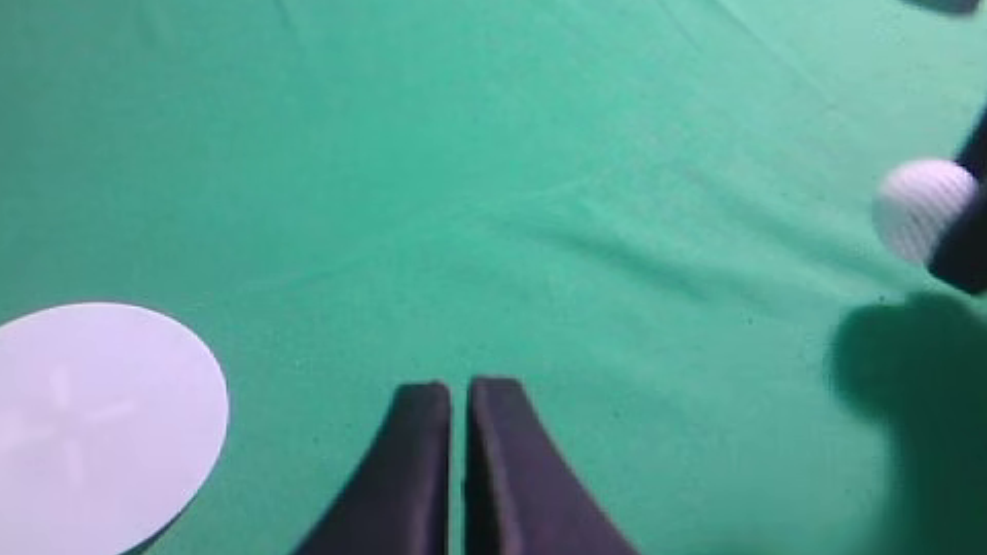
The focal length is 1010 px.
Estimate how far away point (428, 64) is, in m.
0.542
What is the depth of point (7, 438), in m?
0.380
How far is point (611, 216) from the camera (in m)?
0.447
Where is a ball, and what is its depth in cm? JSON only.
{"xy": [926, 194], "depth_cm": 35.3}
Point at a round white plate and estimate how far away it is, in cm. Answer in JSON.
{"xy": [66, 432], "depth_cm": 38.2}
